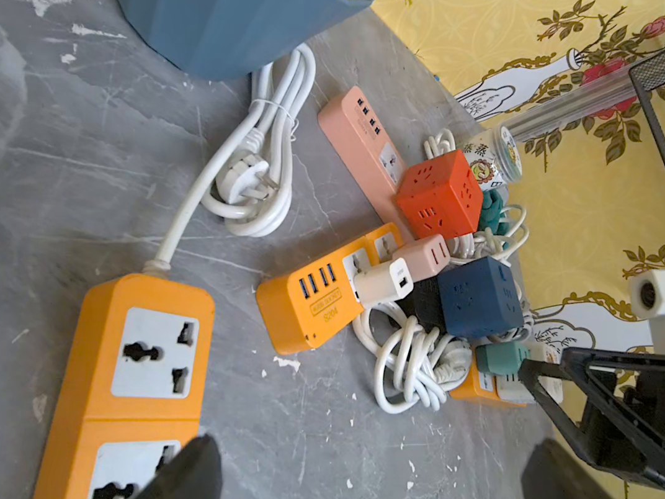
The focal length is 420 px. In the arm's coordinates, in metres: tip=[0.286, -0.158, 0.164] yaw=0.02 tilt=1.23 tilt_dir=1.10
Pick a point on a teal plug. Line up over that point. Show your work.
Teal plug: pixel (497, 357)
Where the gripper would land: (113, 469)
Gap right in the image: about 0.355 m
Gap up in the image: about 0.101 m
Image right, in the arm's axes = (cos(yaw), sin(yaw)) = (cos(0.02), sin(0.02)) = (1.000, 0.020)
Image up, in the arm's axes = (-sin(yaw), cos(yaw)) = (-0.020, 1.000)
Move = gap right * image right + gap up * image up = 0.355 * (1.000, 0.020) + 0.101 * (-0.020, 1.000) = (0.353, 0.108) m
Target = tip + move = (0.286, -0.158) + (0.353, 0.108) = (0.639, -0.050) m
Length of the move = sqrt(0.353^2 + 0.108^2) = 0.369 m
Lined up already (within 0.02 m)? 0.369 >= 0.02, so no
